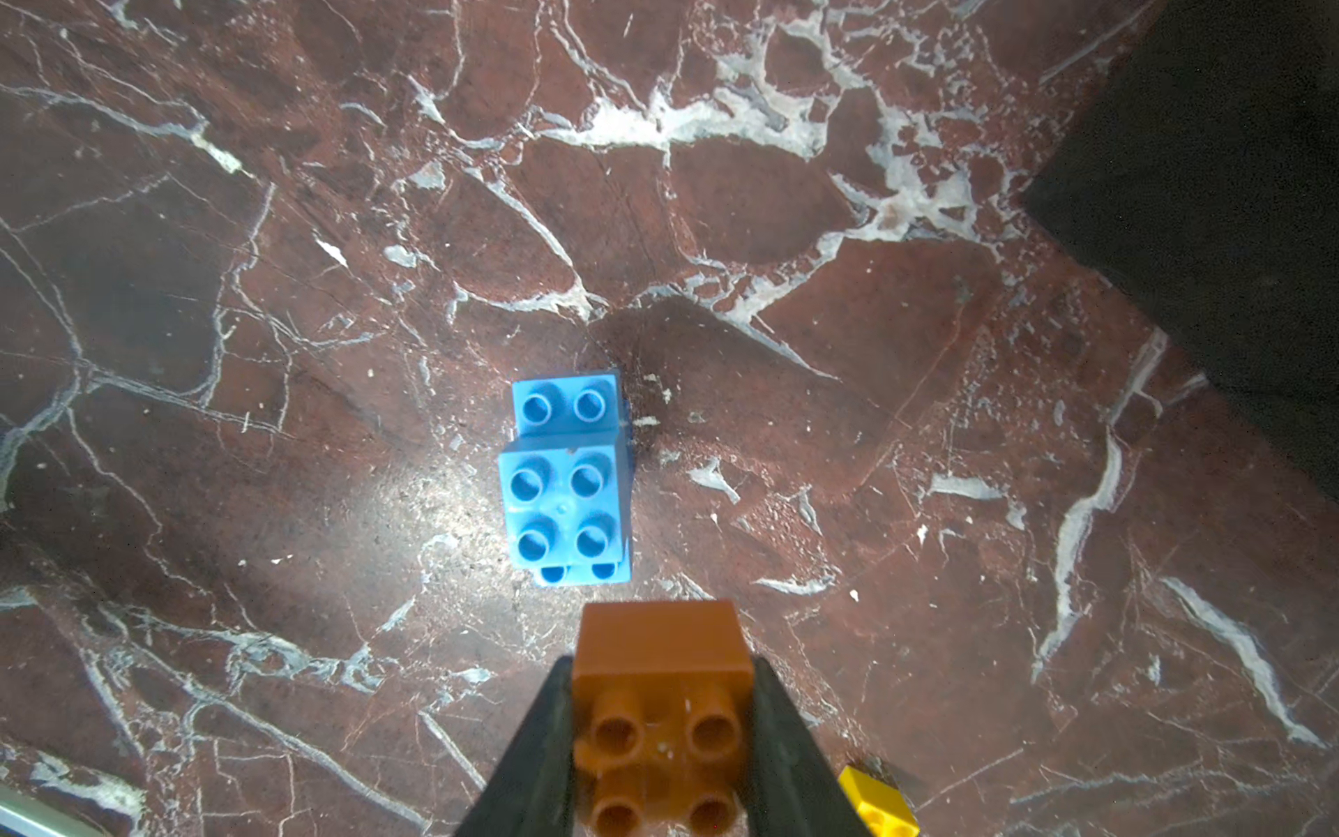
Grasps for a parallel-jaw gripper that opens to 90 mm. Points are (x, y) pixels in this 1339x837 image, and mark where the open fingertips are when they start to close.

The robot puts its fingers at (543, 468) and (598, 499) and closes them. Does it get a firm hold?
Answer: No

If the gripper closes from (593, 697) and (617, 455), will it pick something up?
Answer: No

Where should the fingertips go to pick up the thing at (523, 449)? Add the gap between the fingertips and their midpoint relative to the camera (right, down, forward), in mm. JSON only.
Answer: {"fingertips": [[492, 458], [656, 446]], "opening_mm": 54, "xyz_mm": [-28, 12, 153]}

